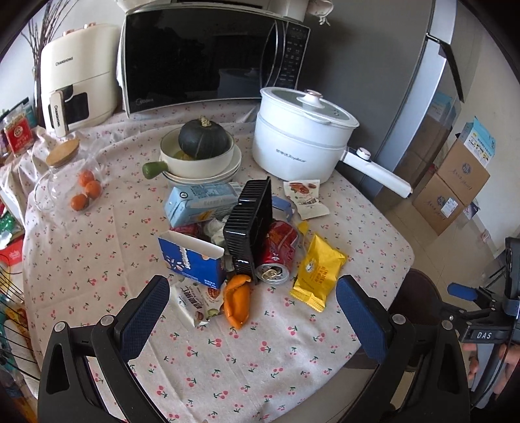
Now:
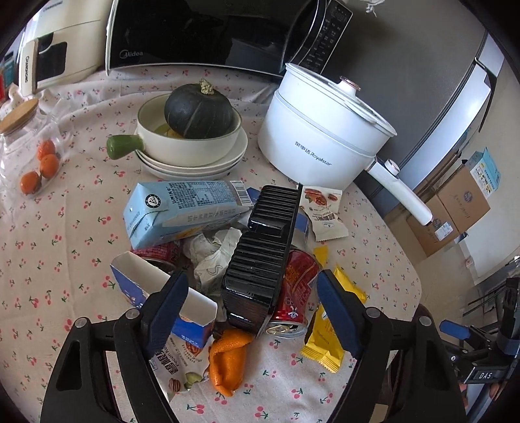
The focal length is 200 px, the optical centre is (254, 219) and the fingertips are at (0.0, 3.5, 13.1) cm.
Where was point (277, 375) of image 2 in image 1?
[275, 315]
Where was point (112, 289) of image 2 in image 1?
[156, 262]
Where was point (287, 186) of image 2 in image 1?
[272, 181]
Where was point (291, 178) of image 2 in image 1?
[279, 177]
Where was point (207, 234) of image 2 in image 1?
[218, 218]
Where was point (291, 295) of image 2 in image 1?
[276, 250]
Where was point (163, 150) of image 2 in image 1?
[183, 169]
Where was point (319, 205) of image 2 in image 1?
[304, 194]
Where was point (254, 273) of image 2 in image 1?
[238, 223]
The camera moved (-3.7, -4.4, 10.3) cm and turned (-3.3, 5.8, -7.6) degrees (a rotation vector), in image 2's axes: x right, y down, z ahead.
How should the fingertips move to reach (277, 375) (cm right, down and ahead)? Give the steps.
Match in image 1: (275, 315)
Lens distortion: too large to triangulate
Estimated depth ≈ 16.0 cm
Right of the camera ≈ 2.4 cm
Down from the camera ≈ 16.2 cm
From the fingertips = (right, down, depth) − fingertips = (2.4, 16.2, 16.0) − (0.0, 3.5, 13.1) = (2.4, 12.7, 2.9) cm
Between the fingers? no
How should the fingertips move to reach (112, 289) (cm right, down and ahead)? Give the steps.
Match in image 1: (156, 262)
Lens distortion: too large to triangulate
Estimated depth ≈ 15.9 cm
Right of the camera ≈ -14.7 cm
Down from the camera ≈ 7.2 cm
From the fingertips = (right, down, depth) − fingertips = (-14.7, 7.2, 15.9) − (0.0, 3.5, 13.1) = (-14.7, 3.7, 2.8) cm
Between the fingers? no
